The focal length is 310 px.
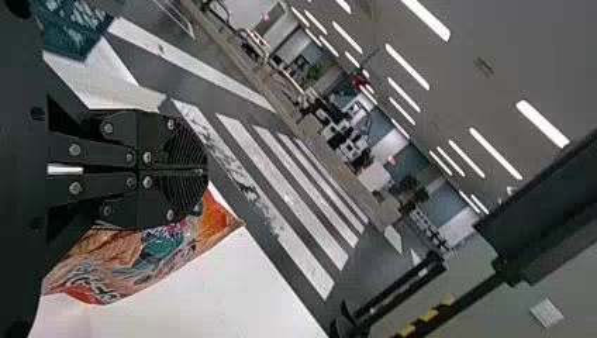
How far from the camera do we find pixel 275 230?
2629 mm

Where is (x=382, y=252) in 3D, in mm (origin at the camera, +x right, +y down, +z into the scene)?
(1333, 1440, 5160)

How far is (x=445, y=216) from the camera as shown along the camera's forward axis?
14.328 m

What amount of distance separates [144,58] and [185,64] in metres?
0.969

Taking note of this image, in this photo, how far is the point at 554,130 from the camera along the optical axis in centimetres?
338.7

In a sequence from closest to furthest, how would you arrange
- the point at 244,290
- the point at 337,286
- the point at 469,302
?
1. the point at 244,290
2. the point at 469,302
3. the point at 337,286

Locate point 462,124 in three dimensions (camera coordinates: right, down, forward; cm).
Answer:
(320.2, -86.7, 612.4)

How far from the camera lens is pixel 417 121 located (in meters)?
9.689

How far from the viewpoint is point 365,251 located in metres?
4.404

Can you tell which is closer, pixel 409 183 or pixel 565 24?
pixel 565 24

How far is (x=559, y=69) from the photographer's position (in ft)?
8.683

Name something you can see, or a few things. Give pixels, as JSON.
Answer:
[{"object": "orange bag", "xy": [133, 257]}]

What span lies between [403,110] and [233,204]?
904.9 cm

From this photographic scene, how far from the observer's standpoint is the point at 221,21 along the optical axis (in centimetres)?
872.2

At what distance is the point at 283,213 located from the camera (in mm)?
3035

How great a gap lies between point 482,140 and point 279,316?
6294 mm

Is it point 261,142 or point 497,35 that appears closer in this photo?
point 497,35

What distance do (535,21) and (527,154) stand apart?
2.739 m
